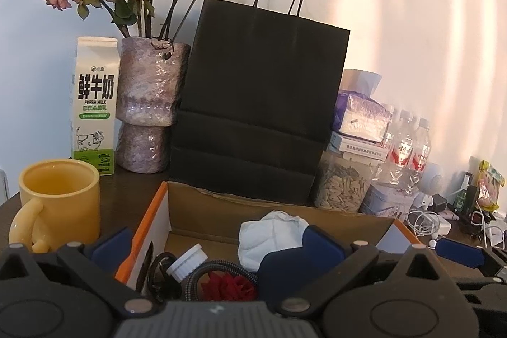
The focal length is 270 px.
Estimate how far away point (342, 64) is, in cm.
38.6
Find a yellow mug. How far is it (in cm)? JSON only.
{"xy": [59, 199], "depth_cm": 22.2}
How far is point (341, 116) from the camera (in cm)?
40.4
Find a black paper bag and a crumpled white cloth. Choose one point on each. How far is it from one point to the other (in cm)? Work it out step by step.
Black paper bag: at (256, 102), depth: about 43.0 cm
Crumpled white cloth: at (270, 238), depth: about 28.6 cm
Difference in the image plane: about 18.3 cm
Depth difference = 43.0 - 28.6 = 14.4 cm
Total distance = sqrt(difference in the image plane^2 + depth difference^2) = sqrt(18.3^2 + 14.4^2) = 23.3 cm
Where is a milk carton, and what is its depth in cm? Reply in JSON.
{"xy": [94, 106], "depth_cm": 38.9}
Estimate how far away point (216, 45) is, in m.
0.407
